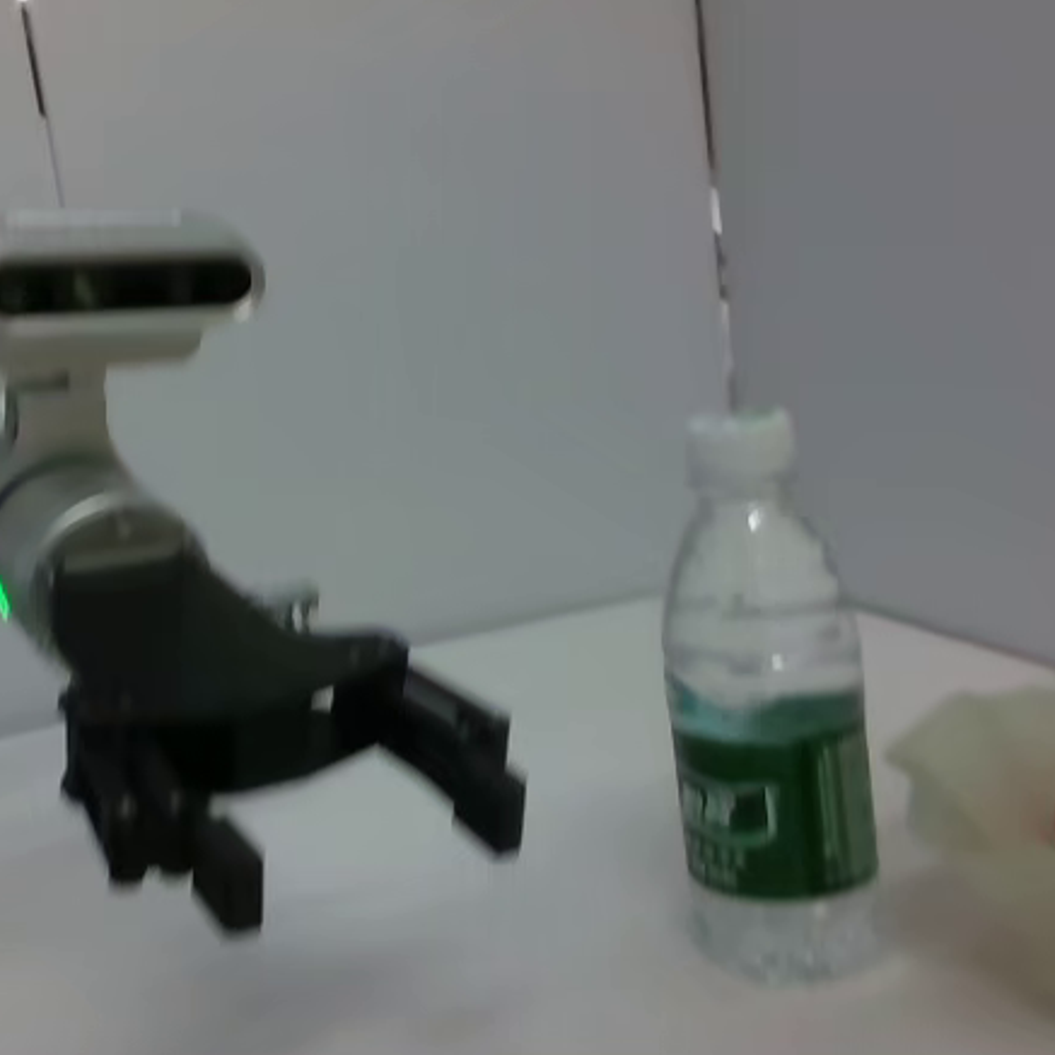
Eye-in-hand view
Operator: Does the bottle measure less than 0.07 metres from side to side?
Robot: yes
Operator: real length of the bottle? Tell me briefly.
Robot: Around 0.176 metres, longest side.
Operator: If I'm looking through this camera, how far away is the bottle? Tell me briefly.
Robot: Around 0.438 metres.
